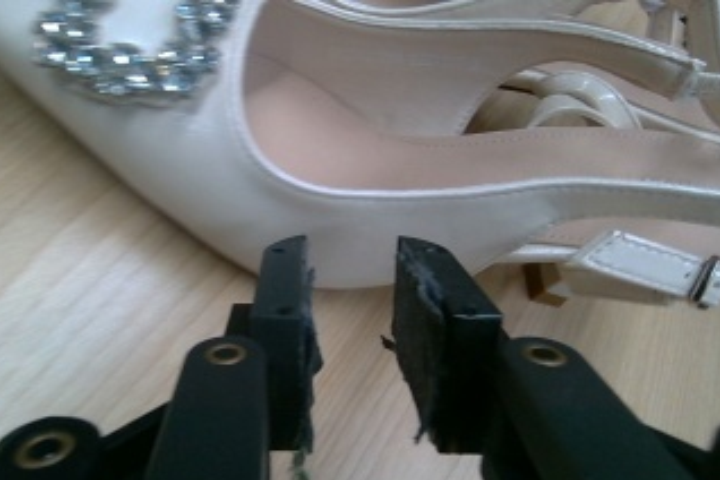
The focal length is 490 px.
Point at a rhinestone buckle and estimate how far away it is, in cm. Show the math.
Position in the image: (118, 75)
Endpoints: (35, 53), (218, 53)
Apparent span = 218 - 35 = 183 px
True span ≈ 4.1 cm
Distance from the camera = focal length · true span / apparent span = 490 · 4.1 / 183 = 11.0 cm
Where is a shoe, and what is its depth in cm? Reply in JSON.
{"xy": [315, 148], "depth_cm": 16.3}
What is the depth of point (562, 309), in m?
0.195
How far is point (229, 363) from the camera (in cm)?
7.1
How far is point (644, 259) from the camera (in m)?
0.140
